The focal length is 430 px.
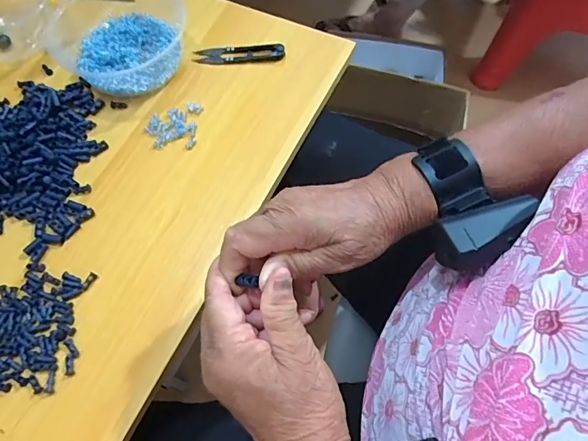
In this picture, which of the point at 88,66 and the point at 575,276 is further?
the point at 88,66

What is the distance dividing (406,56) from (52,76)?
0.81m

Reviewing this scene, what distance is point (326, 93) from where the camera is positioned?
45.5 centimetres

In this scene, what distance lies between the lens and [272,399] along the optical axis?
24.4 cm

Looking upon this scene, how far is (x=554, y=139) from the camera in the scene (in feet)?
0.95

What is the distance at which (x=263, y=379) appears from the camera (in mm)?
247

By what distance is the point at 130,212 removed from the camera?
41.5 centimetres

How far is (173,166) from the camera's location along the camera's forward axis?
1.424 ft

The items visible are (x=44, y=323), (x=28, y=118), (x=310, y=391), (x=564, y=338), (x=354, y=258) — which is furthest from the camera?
(x=28, y=118)

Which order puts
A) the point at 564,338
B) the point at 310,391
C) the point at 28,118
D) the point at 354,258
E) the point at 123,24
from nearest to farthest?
1. the point at 564,338
2. the point at 310,391
3. the point at 354,258
4. the point at 28,118
5. the point at 123,24

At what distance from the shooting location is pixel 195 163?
435mm

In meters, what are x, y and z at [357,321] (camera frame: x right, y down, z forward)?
(0.072, 0.114, 0.487)

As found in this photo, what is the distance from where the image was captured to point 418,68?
1059 millimetres

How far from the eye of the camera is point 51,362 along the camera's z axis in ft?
1.17

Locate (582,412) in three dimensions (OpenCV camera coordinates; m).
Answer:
(0.117, 0.078, 0.176)

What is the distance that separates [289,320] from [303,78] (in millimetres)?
299

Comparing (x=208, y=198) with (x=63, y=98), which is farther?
(x=63, y=98)

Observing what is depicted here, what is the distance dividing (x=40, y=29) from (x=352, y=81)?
52.9cm

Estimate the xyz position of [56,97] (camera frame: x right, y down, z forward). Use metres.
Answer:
(-0.252, -0.131, 0.459)

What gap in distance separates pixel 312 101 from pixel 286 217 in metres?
0.22

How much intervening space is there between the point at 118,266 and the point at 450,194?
0.950 ft

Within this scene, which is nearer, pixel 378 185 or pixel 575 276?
pixel 575 276

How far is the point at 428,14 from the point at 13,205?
1131 mm
